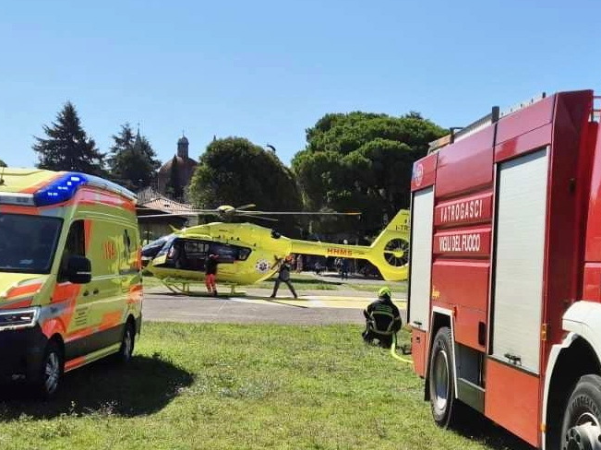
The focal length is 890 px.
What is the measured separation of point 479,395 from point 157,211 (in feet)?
150

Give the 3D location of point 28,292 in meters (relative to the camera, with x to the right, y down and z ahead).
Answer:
(-2.71, 0.68, 9.07)

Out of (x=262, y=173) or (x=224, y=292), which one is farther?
(x=262, y=173)

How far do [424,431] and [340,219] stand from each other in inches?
1952

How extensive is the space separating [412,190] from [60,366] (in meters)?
4.70

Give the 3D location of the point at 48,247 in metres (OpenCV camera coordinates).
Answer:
(-2.69, 0.24, 9.72)

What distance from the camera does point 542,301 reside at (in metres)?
5.99

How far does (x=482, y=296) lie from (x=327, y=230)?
170 feet

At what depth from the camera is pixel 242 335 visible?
55.4 feet

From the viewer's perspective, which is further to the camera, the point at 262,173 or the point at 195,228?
the point at 262,173

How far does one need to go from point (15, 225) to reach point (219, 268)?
70.4 ft

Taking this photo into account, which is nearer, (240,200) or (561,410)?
(561,410)

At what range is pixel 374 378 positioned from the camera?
12081mm

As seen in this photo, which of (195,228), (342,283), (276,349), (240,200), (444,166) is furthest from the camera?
(240,200)

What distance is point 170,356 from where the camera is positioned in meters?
13.5

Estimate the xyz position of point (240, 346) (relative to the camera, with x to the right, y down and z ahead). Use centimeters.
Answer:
(-100, 205, 1513)

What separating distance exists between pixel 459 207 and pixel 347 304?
1936 centimetres

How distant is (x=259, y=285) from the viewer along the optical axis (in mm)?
35954

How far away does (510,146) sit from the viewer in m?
6.93

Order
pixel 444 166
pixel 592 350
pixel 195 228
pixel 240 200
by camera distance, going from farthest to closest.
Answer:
pixel 240 200, pixel 195 228, pixel 444 166, pixel 592 350

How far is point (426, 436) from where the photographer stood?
8342 mm

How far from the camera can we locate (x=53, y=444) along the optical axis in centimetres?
745

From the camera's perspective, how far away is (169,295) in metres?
29.3
